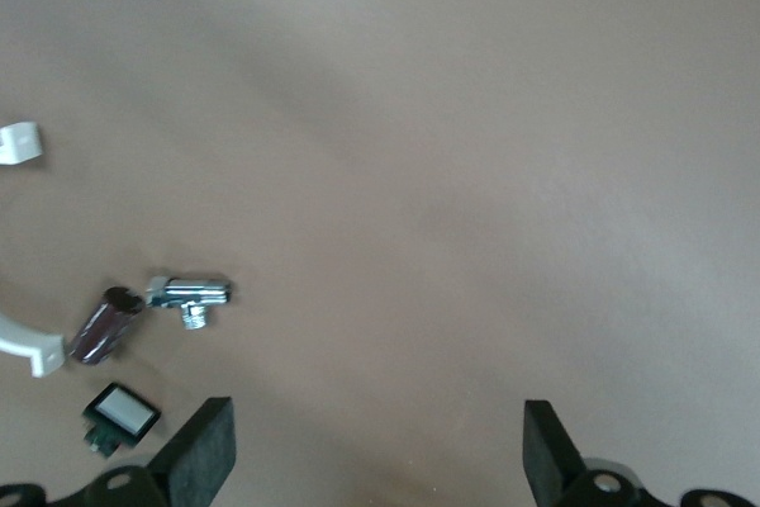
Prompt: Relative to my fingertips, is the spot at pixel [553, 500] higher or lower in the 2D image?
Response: In the 2D image, the spot at pixel [553, 500] appears lower than the fingertips.

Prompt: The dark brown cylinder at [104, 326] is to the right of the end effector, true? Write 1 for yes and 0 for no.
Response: 0

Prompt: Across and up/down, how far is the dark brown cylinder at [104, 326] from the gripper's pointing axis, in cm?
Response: Aligning the claw with the dark brown cylinder at [104, 326] in the end effector's frame takes 22.4 centimeters to the left and 2.1 centimeters down.

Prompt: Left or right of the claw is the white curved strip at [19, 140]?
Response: To grasp the white curved strip at [19, 140], the jaws have to slide left.

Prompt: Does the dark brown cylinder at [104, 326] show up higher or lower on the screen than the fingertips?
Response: The dark brown cylinder at [104, 326] is higher in the photo.

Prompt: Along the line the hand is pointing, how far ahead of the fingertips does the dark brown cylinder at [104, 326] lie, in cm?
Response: The axial distance from the jaws to the dark brown cylinder at [104, 326] is 20.8 centimeters.

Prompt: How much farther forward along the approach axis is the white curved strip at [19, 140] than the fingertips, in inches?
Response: To be level with the white curved strip at [19, 140], the gripper must still advance 7.5 inches.

